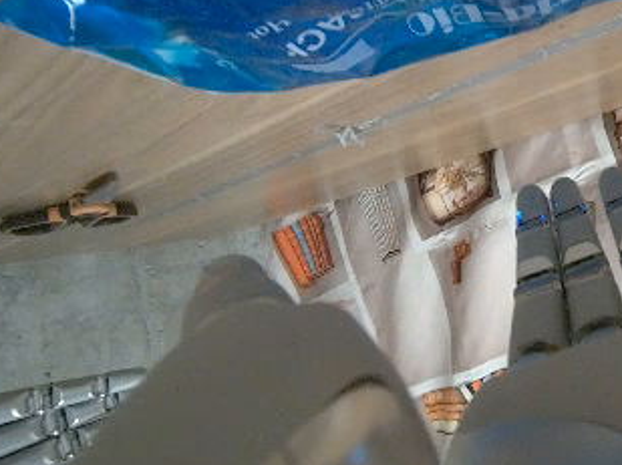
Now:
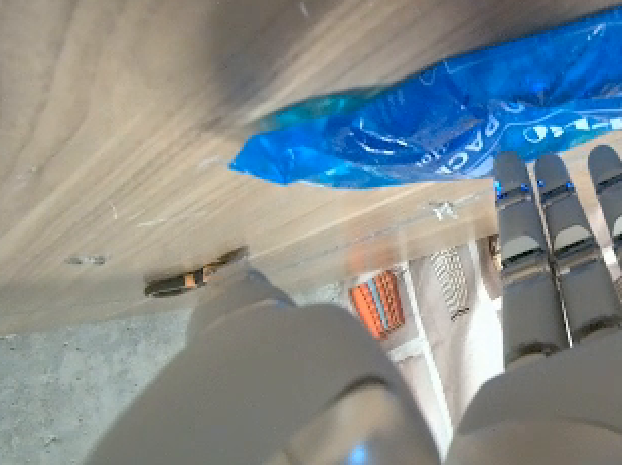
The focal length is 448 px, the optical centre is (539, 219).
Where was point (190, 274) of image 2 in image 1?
[54, 208]
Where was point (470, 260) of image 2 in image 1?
[399, 199]
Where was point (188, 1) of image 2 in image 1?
out of view
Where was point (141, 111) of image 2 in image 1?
out of view
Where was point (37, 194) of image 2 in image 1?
out of view
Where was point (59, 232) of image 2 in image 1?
out of view
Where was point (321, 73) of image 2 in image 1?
out of view
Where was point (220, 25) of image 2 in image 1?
out of view
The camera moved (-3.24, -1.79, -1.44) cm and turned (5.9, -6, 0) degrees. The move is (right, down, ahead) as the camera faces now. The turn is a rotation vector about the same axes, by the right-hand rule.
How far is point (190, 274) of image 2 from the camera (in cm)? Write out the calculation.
Match in image 1: (54, 208)
Lens distortion: small
Corrected for the turn = (54, 208) rotated by (-5.9, 6, 0) degrees = (145, 253)
Disparity in x = 145 − 190 = -45 px
Pixels from centre = 145 − 539 = -394 px
Depth = (focal length × move right − pixels from centre × move ahead) ÷ disparity = (448 × (-3.24) − (-394) × (-1.44)) ÷ (-45) = (-1451.52 − 567.36) ÷ (-45) = -2018.88 ÷ (-45) = 44.9 cm
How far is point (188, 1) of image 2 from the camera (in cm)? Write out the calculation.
Match in image 1: out of view, so can't triangulate
Depth ≈ 10.8 cm
